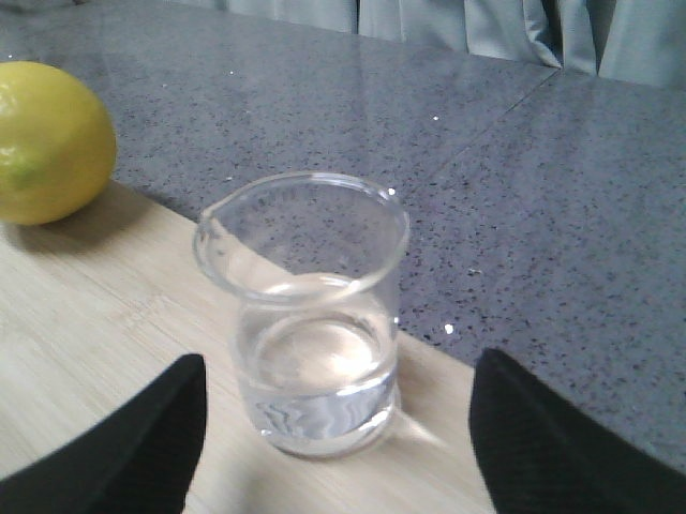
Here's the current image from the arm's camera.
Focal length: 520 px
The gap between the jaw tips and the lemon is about 15 centimeters.
